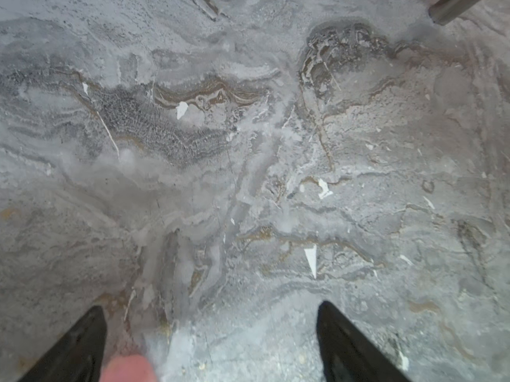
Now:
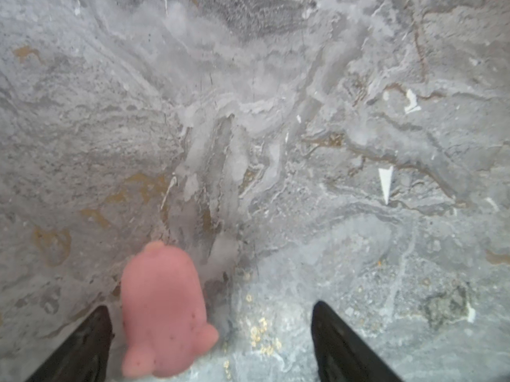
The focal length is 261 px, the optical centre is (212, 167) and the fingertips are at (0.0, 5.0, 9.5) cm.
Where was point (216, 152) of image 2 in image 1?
[167, 263]
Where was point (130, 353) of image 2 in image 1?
out of view
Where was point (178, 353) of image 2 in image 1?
out of view
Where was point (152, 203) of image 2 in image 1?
[116, 317]
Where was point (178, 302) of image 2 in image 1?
out of view
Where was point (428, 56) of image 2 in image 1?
[332, 150]
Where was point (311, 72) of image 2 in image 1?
[239, 181]
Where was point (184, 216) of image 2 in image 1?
[144, 323]
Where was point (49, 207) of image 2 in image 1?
[30, 337]
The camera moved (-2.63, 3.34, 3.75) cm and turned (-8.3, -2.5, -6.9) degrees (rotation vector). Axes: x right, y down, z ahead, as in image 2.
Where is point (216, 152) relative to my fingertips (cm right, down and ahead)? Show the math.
Same point in image 1: (167, 263)
Lens distortion: small, but non-square pixels can throw off triangulation
Estimated depth ≈ 12.3 cm
Right of the camera = (x - centre x) * depth / focal length = (216 - 212) * 12.3 / 261 = 0.2 cm
Down from the camera = (y - centre y) * depth / focal length = (152 - 167) * 12.3 / 261 = -0.7 cm
Offset = (right, down, depth) - fingertips = (0.2, -0.7, 12.3) - (0.0, 5.0, 9.5) = (0.2, -5.7, 2.8) cm
Between the fingers? no
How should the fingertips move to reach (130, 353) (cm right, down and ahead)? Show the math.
Same point in image 1: out of view, so can't triangulate
Estimated depth ≈ 8.7 cm
Right of the camera ≈ -2.7 cm
Down from the camera ≈ 5.8 cm
Offset = (right, down, depth) - fingertips = (-2.7, 5.8, 8.7) - (0.0, 5.0, 9.5) = (-2.7, 0.8, -0.8) cm
Between the fingers? maybe
